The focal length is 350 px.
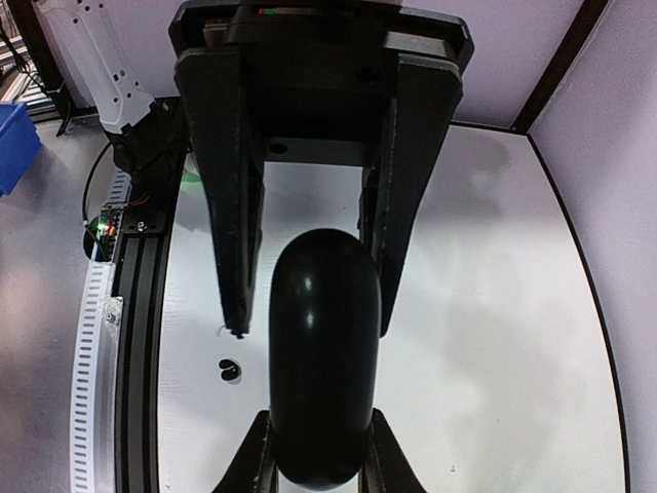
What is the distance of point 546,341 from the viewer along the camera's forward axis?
454mm

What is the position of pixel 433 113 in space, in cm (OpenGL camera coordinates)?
(3.1, 3.6, -8.8)

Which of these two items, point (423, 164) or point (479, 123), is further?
point (479, 123)

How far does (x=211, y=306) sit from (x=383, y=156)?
39.3cm

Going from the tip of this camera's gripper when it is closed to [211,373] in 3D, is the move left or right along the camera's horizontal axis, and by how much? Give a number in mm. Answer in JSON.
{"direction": "left", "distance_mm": 132}

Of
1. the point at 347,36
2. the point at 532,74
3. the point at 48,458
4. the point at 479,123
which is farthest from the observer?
the point at 479,123

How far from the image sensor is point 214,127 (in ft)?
0.287

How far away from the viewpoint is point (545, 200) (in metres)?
0.593

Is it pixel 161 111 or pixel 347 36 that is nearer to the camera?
pixel 347 36

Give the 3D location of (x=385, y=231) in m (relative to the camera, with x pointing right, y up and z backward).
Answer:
(0.018, 0.004, -0.095)

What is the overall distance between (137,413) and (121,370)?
6.0 cm

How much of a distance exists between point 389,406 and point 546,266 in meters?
0.367

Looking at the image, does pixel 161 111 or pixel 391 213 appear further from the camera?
pixel 161 111

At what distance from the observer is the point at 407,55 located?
0.086 metres

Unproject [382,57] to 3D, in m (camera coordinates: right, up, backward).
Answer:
(0.018, 0.053, -0.088)

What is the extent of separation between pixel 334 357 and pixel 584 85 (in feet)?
2.512

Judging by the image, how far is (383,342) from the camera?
0.438 meters

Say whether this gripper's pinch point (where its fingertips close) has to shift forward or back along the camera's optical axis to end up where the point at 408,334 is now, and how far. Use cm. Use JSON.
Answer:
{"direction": "forward", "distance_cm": 35.2}

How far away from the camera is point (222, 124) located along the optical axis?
87 mm

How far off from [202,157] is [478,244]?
1.713 ft

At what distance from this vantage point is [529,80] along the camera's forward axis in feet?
1.986

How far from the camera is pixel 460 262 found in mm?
506

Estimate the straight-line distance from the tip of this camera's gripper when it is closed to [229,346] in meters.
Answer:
0.350

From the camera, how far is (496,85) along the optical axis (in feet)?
2.052

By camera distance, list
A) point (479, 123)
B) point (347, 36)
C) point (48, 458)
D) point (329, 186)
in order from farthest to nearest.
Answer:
1. point (479, 123)
2. point (329, 186)
3. point (48, 458)
4. point (347, 36)

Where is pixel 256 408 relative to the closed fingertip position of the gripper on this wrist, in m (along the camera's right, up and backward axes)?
(-0.076, -0.139, -0.291)

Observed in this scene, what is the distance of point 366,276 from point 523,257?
0.559 m
